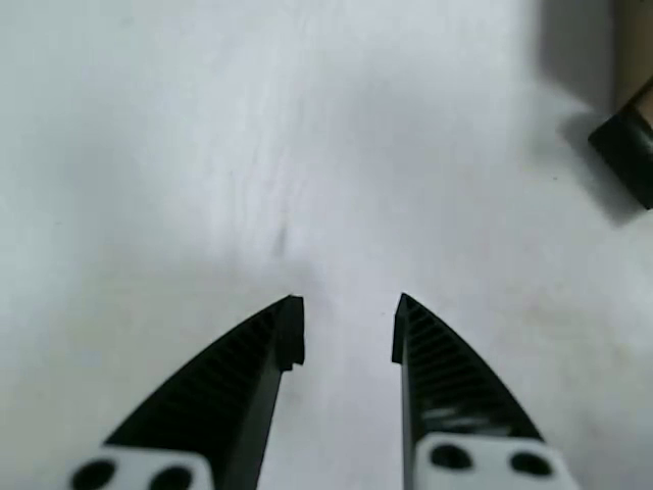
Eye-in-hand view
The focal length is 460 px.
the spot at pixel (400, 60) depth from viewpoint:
20 cm
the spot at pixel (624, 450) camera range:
15 cm
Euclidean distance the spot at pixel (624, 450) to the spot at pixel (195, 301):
16 cm
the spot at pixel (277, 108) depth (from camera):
20 cm
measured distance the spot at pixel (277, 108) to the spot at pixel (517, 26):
11 cm
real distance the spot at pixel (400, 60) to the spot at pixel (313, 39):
4 cm
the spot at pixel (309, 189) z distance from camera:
19 cm
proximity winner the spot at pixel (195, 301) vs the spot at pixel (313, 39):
The spot at pixel (195, 301)
